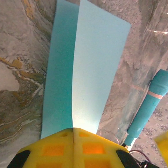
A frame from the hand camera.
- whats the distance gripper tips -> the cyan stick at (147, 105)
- 13.3 inches
